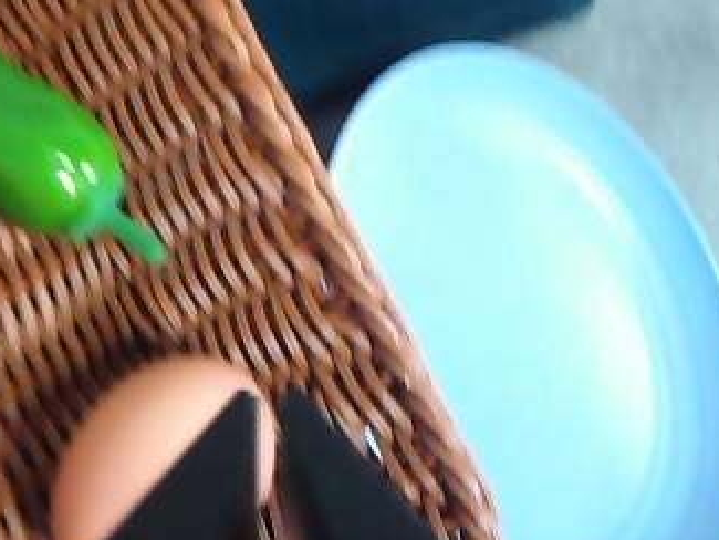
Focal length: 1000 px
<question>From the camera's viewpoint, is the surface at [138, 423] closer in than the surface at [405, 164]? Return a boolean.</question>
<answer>True</answer>
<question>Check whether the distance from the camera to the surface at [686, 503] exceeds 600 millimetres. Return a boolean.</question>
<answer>False</answer>
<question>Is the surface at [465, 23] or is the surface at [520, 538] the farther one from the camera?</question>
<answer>The surface at [465, 23].</answer>
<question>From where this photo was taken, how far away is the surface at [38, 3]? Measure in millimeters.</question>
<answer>259 millimetres.</answer>
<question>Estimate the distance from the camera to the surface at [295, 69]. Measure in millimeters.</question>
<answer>336 millimetres.</answer>
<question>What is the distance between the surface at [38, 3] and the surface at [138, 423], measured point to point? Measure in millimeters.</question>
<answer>118 millimetres.</answer>
